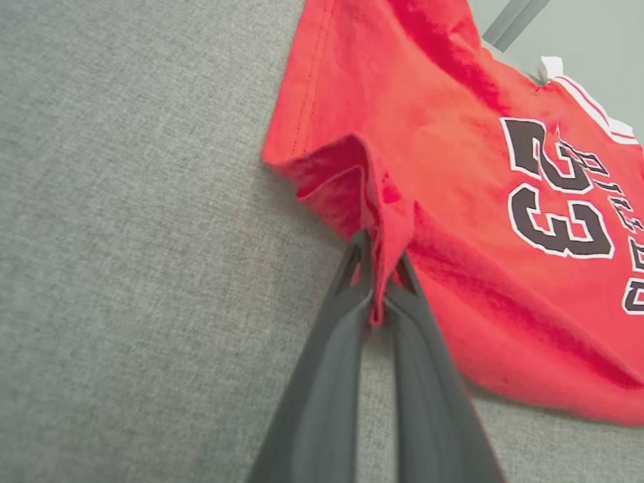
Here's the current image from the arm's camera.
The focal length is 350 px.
**Question:** Can you see whether point (x=2, y=231) or point (x=610, y=201) is farther from the camera?
A. point (x=2, y=231)
B. point (x=610, y=201)
**Answer:** B

**Question:** which of point (x=80, y=444) and point (x=606, y=213) does the camera see from farther away
A. point (x=606, y=213)
B. point (x=80, y=444)
**Answer:** A

**Question:** distance from camera to point (x=260, y=340)?
A. 79.0 cm
B. 22.1 cm
C. 41.8 cm
D. 11.7 cm
**Answer:** D

**Question:** How much distance lies between point (x=606, y=213) and point (x=58, y=403), point to point?
A. 40.1 cm
B. 28.5 cm
**Answer:** B

**Question:** I'd like to know the distance between point (x=377, y=138) and point (x=610, y=201).
A. 30.9 cm
B. 19.0 cm
**Answer:** B

**Question:** Is it point (x=58, y=403) or point (x=377, y=138) that's farther from the camera?
A. point (x=377, y=138)
B. point (x=58, y=403)
**Answer:** A

